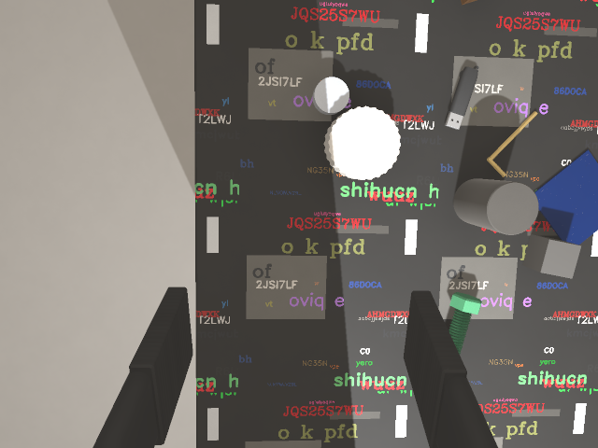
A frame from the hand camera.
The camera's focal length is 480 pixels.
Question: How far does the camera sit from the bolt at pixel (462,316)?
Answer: 44 cm

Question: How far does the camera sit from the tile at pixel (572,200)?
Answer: 44 cm

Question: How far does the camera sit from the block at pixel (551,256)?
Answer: 42 cm

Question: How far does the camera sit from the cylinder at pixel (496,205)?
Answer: 37 cm

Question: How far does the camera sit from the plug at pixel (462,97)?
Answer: 42 cm

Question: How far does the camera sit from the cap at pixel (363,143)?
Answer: 40 cm

